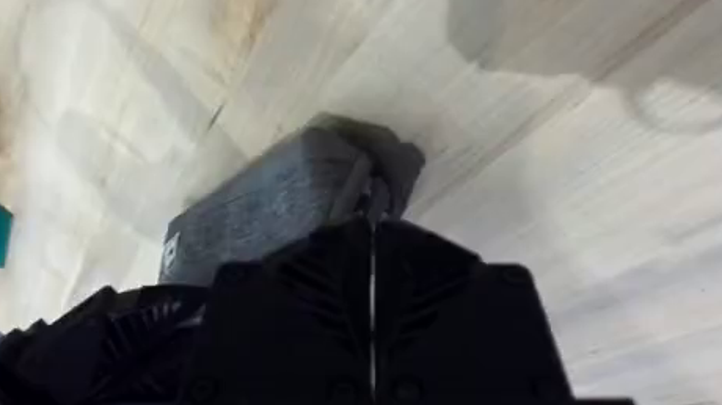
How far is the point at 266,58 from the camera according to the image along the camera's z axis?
12.51 inches

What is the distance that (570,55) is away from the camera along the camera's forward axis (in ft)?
0.79

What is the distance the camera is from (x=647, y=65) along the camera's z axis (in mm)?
230

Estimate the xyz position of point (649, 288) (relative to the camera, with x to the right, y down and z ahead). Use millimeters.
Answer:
(153, 46, 304)

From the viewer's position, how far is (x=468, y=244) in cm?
34.2

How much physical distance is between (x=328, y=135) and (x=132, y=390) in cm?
18.2

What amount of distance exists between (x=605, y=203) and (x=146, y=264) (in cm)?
42.5

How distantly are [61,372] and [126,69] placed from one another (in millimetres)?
190

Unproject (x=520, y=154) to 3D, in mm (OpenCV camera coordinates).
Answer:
(80, -24, 285)

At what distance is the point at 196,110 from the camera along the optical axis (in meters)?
0.37

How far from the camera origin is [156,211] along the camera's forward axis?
47.9 cm

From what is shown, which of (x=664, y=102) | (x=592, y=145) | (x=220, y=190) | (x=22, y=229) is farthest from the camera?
(x=22, y=229)

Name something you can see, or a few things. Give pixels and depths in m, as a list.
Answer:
- bag (286,207): 0.304 m

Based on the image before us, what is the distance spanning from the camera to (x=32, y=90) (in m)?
0.44

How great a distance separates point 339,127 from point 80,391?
206 mm

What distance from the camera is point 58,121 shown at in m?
0.45

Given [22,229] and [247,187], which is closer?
[247,187]

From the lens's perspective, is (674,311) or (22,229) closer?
(674,311)
